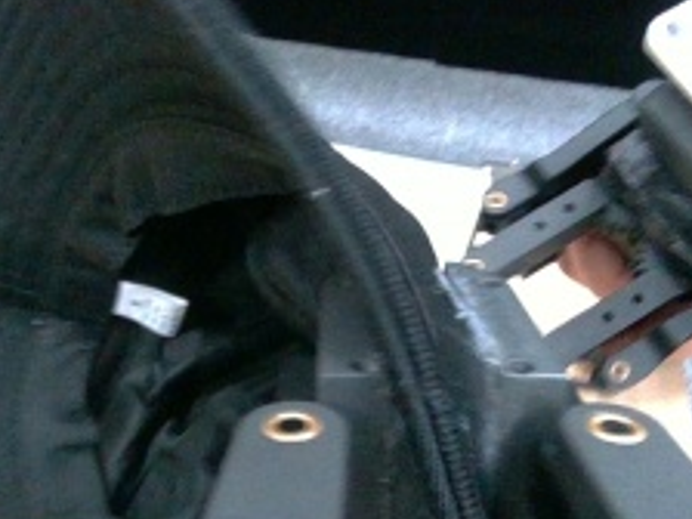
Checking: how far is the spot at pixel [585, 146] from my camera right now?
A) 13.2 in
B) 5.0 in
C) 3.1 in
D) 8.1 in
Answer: D
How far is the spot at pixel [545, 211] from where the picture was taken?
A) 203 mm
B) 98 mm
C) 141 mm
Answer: A
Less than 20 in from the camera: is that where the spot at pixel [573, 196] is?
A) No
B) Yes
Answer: B
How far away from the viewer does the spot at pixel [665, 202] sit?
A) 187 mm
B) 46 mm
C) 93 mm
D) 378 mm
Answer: A
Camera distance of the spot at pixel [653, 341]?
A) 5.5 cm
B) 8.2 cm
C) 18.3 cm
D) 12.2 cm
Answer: C
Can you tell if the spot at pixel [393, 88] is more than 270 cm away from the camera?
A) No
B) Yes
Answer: A
